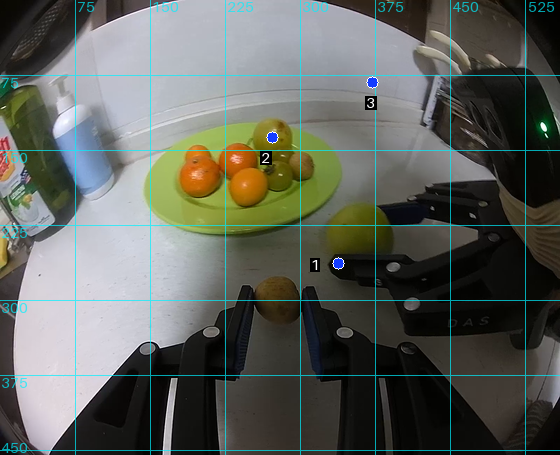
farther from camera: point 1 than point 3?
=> No.
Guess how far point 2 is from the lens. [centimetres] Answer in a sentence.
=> From the viewpoint of this photo, point 2 is 22.0 centimeters away.
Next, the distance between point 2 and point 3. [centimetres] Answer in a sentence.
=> Going straight from point 2 to point 3 covers 32.4 centimeters.
